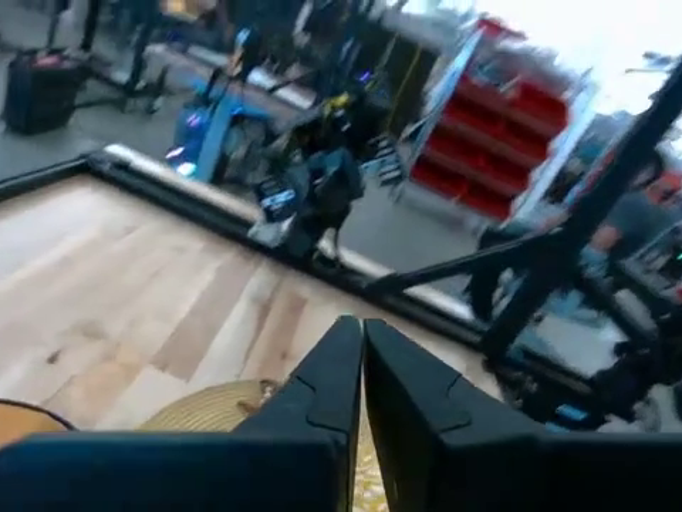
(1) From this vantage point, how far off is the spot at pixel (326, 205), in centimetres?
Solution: 54.2 cm
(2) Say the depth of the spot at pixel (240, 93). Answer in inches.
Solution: 95.6 in
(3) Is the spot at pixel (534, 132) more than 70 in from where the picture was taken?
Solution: yes
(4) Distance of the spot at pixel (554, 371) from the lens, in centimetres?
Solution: 80.9 cm
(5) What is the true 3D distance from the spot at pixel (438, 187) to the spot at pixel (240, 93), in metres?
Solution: 2.774 m
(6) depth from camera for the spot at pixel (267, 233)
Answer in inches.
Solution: 30.1 in
